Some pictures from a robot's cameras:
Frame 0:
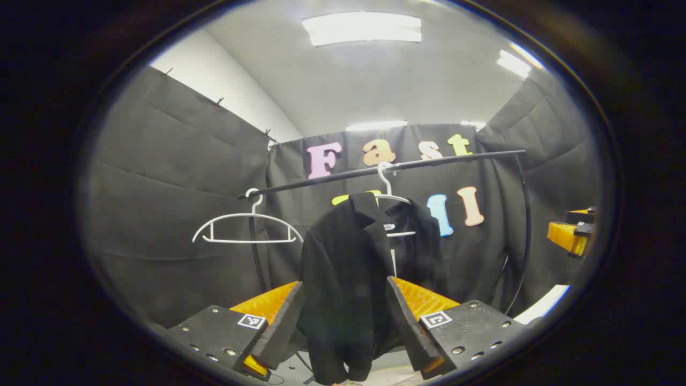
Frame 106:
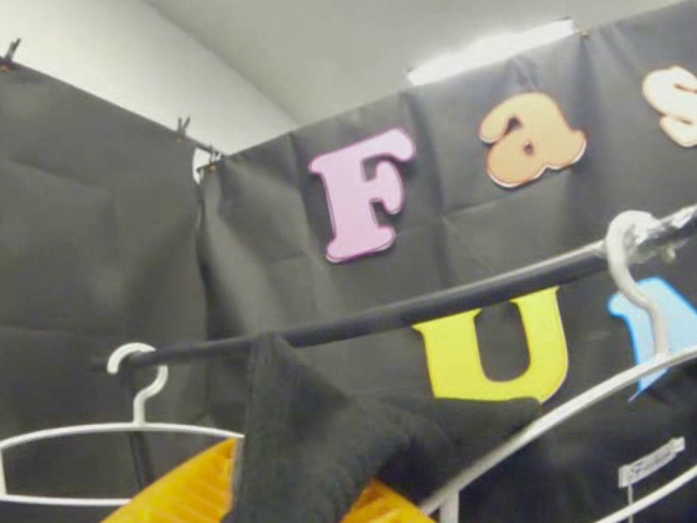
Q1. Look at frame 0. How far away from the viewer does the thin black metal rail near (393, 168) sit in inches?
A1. 16.1

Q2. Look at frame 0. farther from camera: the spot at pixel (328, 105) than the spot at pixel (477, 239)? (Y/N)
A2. Y.

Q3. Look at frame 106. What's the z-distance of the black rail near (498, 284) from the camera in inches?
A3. 10.7

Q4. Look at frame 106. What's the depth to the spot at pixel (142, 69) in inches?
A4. 65.0

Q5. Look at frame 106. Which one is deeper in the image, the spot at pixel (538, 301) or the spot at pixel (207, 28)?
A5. spot at pixel (207, 28)

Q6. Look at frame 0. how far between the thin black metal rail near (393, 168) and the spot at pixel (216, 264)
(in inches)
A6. 38.0

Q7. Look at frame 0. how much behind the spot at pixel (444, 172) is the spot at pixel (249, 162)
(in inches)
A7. 5.9

